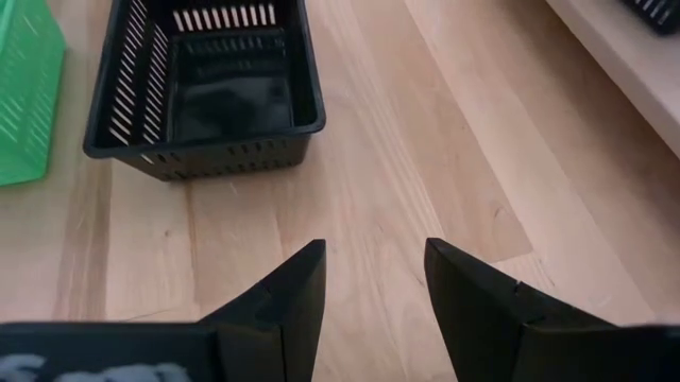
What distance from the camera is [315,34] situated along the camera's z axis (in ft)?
0.902

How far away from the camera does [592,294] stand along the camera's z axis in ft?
0.614

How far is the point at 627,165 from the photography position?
226 mm

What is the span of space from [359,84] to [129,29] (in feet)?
0.492

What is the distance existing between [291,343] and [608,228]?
0.221 meters

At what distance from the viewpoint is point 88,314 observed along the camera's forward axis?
176 mm

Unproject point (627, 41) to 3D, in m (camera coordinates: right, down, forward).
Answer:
(0.182, -0.096, 0.218)

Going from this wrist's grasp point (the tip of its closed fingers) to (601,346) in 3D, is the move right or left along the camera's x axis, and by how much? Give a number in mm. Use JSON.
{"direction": "right", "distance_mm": 22}

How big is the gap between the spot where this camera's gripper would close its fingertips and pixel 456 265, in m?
0.031

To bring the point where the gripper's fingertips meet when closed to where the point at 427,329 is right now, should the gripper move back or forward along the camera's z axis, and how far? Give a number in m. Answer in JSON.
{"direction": "forward", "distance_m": 0.068}

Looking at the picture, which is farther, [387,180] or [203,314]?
[387,180]

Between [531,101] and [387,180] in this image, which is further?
[531,101]

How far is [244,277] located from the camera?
0.187 m

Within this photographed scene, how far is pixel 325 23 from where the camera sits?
28.1 cm

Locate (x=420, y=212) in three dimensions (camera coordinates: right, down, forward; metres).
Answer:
(0.047, 0.012, 0.207)

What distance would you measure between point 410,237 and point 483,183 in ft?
0.203

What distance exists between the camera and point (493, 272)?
0.080m

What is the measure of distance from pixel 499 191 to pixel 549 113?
0.081m

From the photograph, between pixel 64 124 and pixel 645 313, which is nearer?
pixel 645 313

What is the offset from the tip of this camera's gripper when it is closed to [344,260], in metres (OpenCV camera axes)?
(-0.009, 0.019, 0.083)

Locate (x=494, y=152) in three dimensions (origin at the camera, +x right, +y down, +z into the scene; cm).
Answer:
(10.2, -2.7, 22.8)

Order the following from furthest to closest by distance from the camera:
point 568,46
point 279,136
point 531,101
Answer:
point 568,46, point 531,101, point 279,136

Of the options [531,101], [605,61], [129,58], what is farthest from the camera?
[531,101]

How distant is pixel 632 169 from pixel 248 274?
0.252 metres

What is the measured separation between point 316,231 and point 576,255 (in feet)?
0.494

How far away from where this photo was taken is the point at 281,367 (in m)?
0.057

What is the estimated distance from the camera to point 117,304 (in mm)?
179
